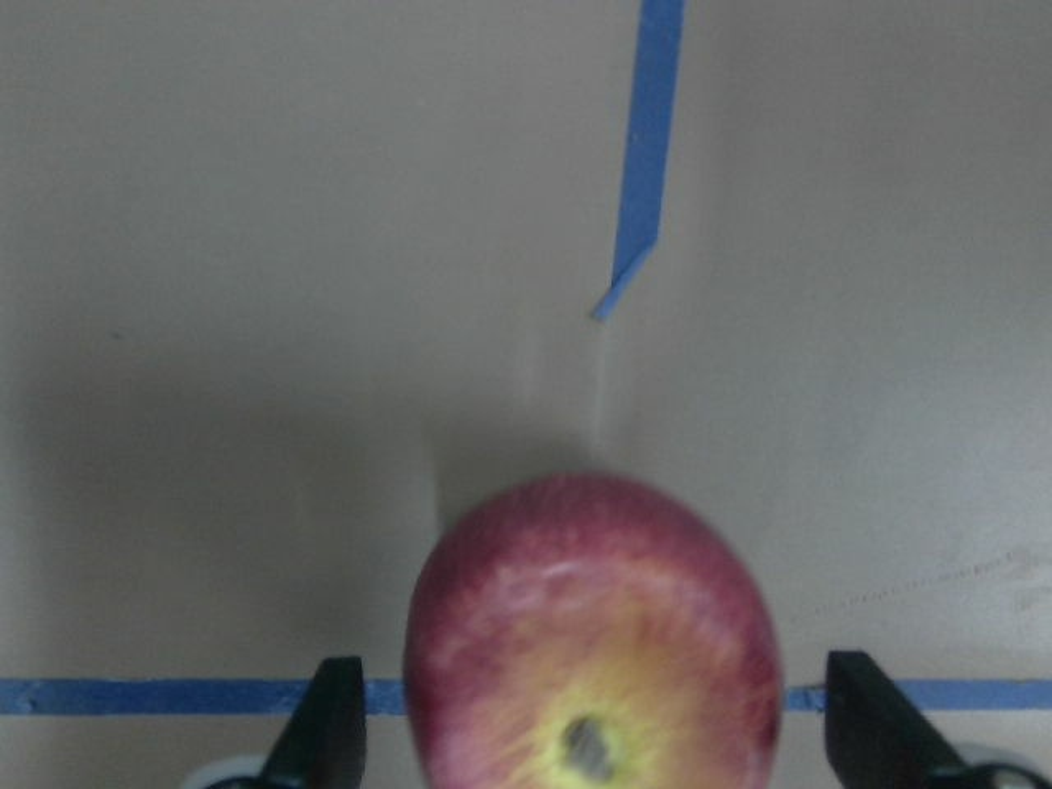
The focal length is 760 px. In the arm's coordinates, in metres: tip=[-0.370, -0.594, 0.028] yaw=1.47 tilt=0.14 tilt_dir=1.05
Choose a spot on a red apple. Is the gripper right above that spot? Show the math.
Red apple: at (594, 648)
Going straight down, the gripper lands at: (589, 670)
Error right in the image ≈ -0.005 m
Error up in the image ≈ 0.022 m
Image right, in the arm's axes = (cos(yaw), sin(yaw)) = (cos(1.47), sin(1.47)) = (0.101, 0.995)
Image up, in the arm's axes = (-sin(yaw), cos(yaw)) = (-0.995, 0.101)
Move = error right · image right + error up · image up = -0.005 · (0.101, 0.995) + 0.022 · (-0.995, 0.101) = (-0.022, -0.003) m
Goal = tip + move = (-0.370, -0.594) + (-0.022, -0.003) = (-0.392, -0.597) m
Distance to move = √((-0.022)² + (-0.003)²) = 0.022 m
Lined up (within 0.02 m)? 0.022 ≥ 0.02, so no
